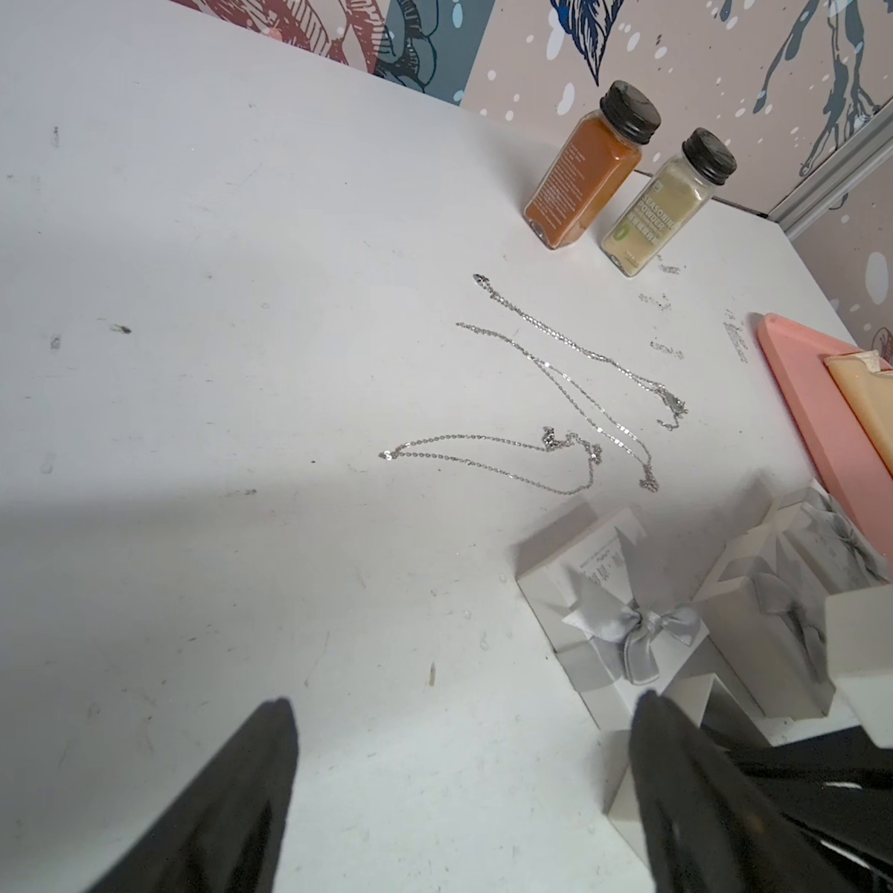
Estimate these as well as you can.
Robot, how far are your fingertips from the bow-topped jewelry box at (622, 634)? 158mm
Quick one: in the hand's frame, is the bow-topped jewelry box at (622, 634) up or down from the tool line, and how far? 92mm down
